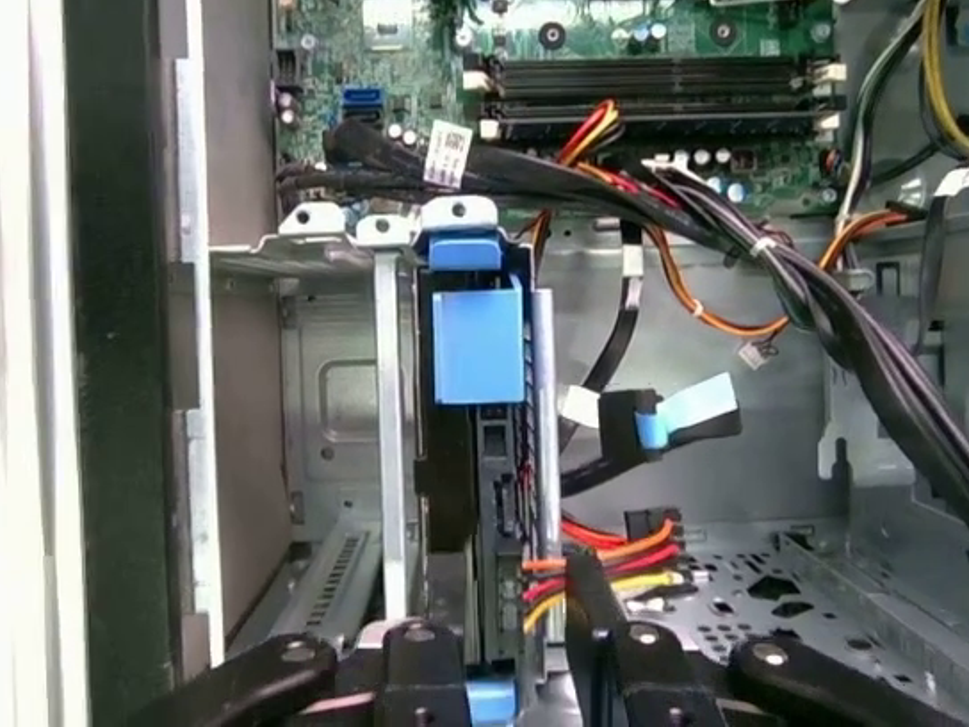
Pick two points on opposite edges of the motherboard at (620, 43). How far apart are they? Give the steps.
Physical span ≈ 24.3 cm
Edges: (275, 43), (832, 43)
Apparent span = 832 − 275 = 557 px
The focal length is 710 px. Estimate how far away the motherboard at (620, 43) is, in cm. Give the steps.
Distance = focal length × physical span ÷ apparent span = 710 × 24.3 ÷ 557 = 31.0 cm
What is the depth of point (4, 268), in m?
0.317
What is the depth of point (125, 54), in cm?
14.7
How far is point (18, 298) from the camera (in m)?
0.317
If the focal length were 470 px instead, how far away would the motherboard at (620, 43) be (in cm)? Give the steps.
Distance = focal length × physical span ÷ apparent span = 470 × 24.3 ÷ 557 = 20.5 cm
